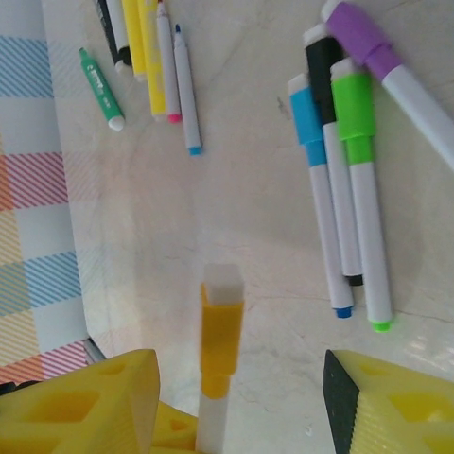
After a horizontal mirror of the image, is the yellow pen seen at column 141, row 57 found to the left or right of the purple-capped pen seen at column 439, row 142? Right.
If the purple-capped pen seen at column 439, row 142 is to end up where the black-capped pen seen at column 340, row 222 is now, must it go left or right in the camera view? Left.
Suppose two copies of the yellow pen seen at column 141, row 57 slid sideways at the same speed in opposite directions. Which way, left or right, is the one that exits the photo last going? Right.
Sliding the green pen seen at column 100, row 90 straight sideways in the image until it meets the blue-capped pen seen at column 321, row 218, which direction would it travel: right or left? Right.
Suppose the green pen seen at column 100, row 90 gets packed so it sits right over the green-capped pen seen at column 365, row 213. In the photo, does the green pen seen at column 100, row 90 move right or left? Right.
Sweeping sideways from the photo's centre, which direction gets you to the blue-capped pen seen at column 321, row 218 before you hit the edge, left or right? Right.
